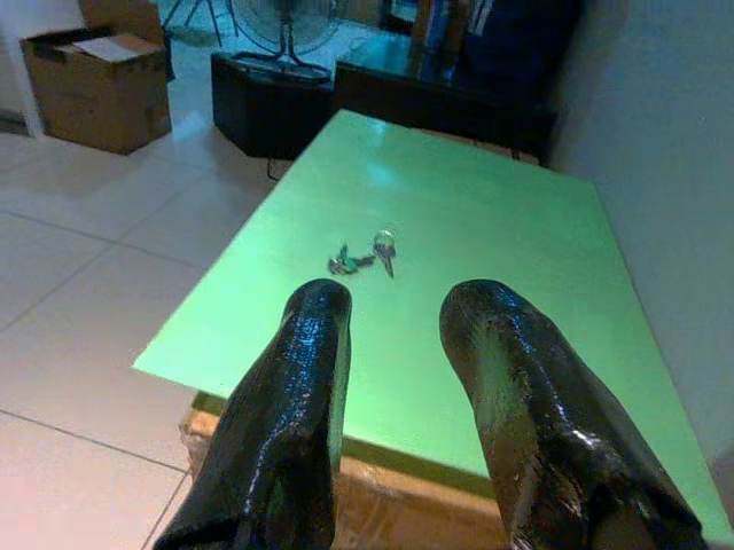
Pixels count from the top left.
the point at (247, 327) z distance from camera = 15.1 inches
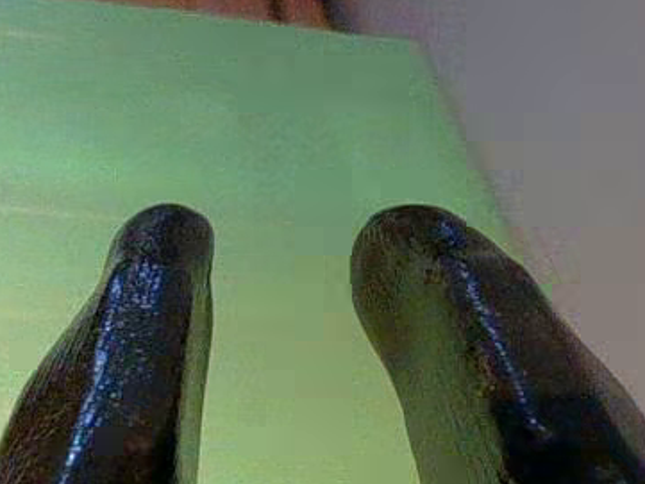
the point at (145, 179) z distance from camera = 15.8 inches
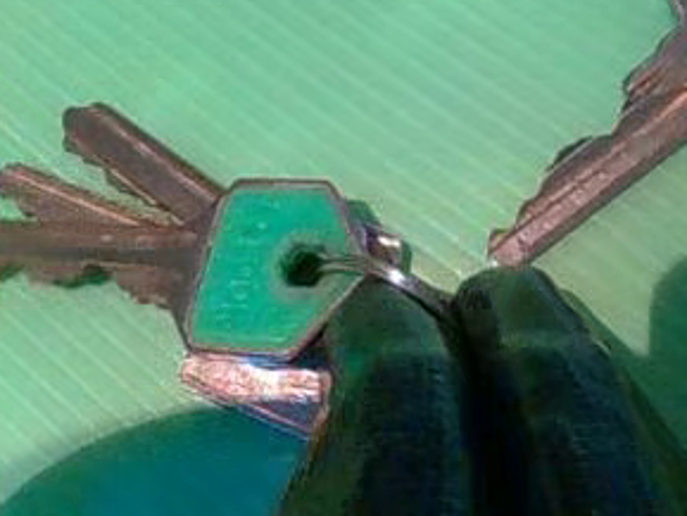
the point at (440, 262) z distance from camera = 4.5 inches
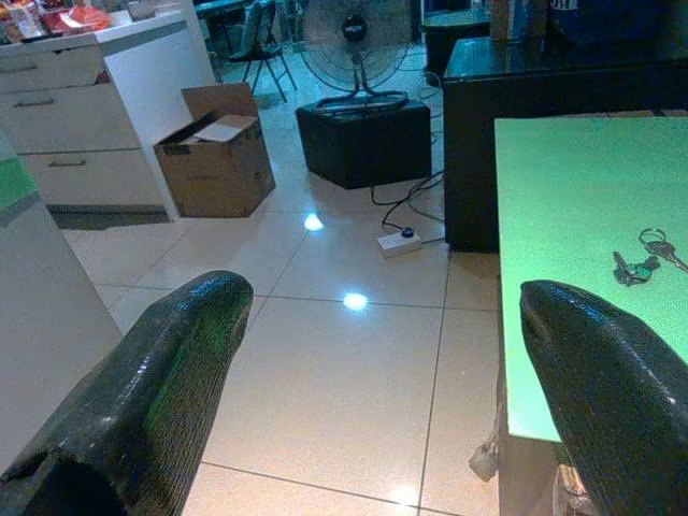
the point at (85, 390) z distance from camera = 2.4 inches
